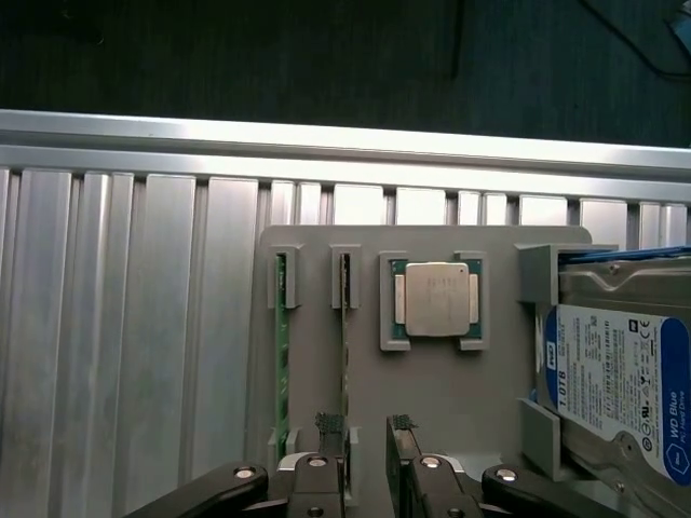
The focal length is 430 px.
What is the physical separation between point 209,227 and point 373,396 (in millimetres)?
146

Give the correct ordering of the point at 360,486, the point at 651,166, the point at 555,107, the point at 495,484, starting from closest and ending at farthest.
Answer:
1. the point at 495,484
2. the point at 360,486
3. the point at 651,166
4. the point at 555,107

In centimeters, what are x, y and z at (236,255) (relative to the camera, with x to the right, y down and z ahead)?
(-6.8, -0.6, 26.8)

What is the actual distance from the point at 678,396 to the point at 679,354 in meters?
0.015

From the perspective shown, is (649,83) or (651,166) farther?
(649,83)

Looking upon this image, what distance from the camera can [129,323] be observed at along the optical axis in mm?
266

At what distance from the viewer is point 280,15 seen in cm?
114.9

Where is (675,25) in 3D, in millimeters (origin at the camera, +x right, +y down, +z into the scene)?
(949, -685, 1210)

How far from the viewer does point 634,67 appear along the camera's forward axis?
1.191 meters

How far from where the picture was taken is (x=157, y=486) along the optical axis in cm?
26.1

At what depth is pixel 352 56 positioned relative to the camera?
3.771 ft

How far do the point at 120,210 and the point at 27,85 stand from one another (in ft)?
3.889

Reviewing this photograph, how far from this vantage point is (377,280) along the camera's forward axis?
261 mm

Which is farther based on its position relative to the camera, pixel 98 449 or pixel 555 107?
pixel 555 107

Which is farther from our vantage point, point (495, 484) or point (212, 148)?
point (212, 148)

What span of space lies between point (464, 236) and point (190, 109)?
1.061 m

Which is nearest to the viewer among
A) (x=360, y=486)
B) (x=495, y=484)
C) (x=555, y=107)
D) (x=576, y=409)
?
(x=495, y=484)

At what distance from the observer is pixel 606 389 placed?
0.619 feet

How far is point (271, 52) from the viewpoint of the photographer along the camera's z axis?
1141 millimetres

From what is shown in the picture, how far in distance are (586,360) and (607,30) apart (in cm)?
137.2

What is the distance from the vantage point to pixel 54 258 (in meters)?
0.266

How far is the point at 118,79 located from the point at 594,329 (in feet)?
4.220

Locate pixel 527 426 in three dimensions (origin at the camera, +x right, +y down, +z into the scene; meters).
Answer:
(0.109, 0.098, 0.252)
